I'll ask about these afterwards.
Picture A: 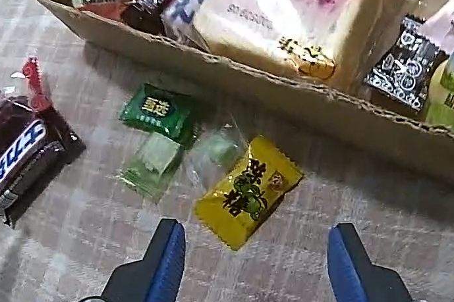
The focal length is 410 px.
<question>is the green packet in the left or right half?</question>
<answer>left</answer>
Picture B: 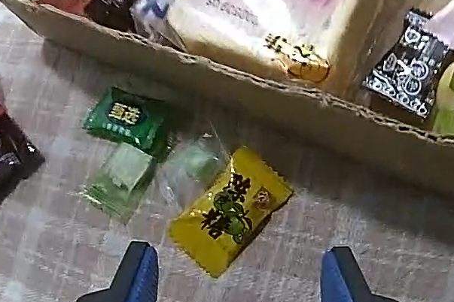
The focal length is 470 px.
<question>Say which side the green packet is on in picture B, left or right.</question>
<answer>left</answer>
